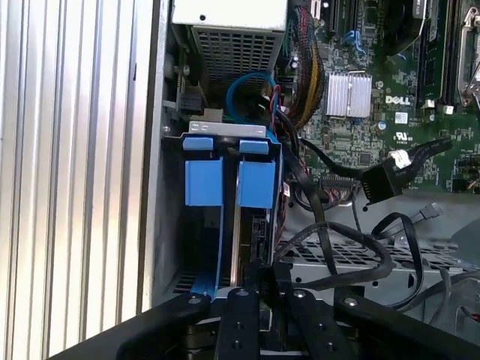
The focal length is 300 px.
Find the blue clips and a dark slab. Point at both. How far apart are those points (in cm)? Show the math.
Blue clips: pixel (258, 184), depth ~ 17.1 cm
Dark slab: pixel (248, 228), depth ~ 17.7 cm
Gap across the image ~ 2.7 cm
Depth gap = 17.7 - 17.1 = 0.6 cm
Total distance = sqrt(gap across the image**2 + depth gap**2) = sqrt(2.7**2 + 0.6**2) = 2.8 cm
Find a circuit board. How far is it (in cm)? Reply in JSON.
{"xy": [352, 139], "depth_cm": 30.6}
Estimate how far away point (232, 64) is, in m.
0.209
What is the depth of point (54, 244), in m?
0.326
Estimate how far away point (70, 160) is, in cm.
32.4
